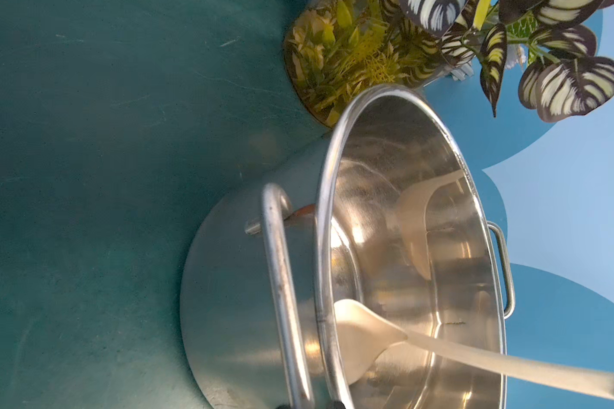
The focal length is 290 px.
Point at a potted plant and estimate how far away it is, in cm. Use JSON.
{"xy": [520, 16], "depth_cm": 21.7}
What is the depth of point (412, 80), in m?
0.33
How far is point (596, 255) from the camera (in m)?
0.58
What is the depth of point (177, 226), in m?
0.24
